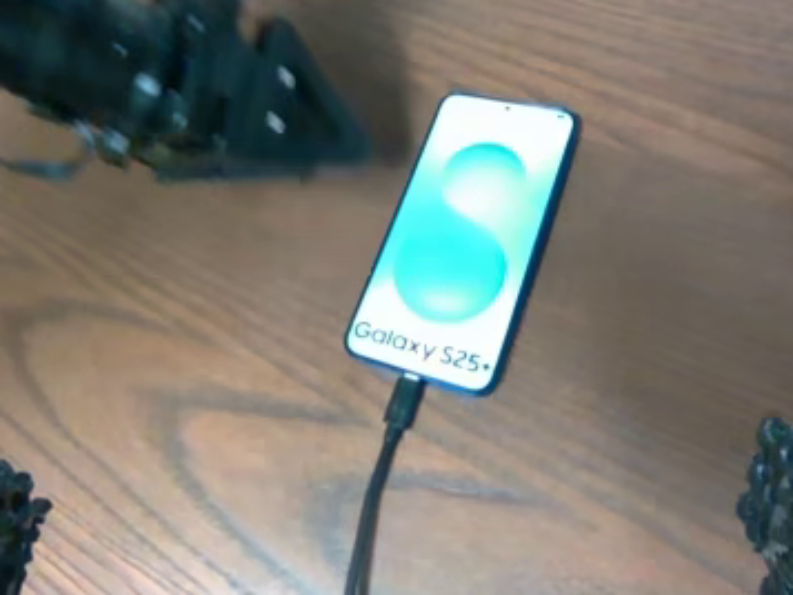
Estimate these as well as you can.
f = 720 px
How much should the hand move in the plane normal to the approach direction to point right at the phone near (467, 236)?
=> right: 49 mm, down: 72 mm
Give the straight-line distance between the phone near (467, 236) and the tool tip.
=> ~268 mm
